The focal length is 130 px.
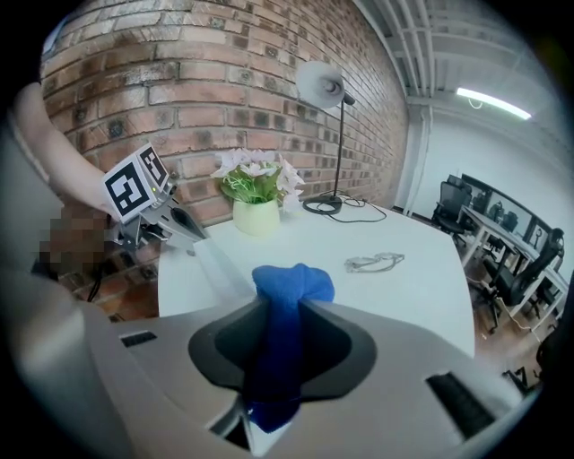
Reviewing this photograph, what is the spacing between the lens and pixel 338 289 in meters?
0.191

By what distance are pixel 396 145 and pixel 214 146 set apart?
2434mm

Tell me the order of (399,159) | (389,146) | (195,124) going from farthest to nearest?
(399,159)
(389,146)
(195,124)

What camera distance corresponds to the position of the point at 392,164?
1557mm

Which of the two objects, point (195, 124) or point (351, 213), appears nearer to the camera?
point (195, 124)

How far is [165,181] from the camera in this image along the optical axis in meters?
0.157

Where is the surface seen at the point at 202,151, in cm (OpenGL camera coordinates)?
(-20.2, 18.7, -26.9)

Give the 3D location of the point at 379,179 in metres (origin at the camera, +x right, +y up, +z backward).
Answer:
(1.062, 0.547, -1.292)

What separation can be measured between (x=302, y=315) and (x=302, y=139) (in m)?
0.533

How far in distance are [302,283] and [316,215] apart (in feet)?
1.159

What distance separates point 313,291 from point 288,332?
4.0cm

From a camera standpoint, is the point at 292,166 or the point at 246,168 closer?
the point at 246,168

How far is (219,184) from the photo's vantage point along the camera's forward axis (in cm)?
33.2

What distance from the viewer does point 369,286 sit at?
0.626 ft

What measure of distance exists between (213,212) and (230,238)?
110mm

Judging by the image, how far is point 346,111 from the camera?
0.535 metres

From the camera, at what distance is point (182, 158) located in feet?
0.810

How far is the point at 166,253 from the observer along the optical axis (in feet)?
0.784

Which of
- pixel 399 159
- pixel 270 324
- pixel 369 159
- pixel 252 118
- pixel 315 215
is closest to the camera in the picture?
pixel 270 324

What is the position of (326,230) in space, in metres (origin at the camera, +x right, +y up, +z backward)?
(0.108, -0.007, -0.352)

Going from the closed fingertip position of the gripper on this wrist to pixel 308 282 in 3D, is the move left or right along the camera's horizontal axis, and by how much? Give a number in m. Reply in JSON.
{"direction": "right", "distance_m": 0.027}

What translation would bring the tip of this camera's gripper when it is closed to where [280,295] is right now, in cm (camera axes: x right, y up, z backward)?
(0.3, 0.1, 0.8)

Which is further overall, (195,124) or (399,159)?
(399,159)

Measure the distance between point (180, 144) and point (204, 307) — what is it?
0.335m

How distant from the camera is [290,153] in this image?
17.24 inches

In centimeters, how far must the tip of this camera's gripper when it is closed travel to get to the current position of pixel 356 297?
14.2

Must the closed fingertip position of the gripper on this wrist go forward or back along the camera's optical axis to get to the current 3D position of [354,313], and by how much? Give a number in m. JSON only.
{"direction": "back", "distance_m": 0.036}
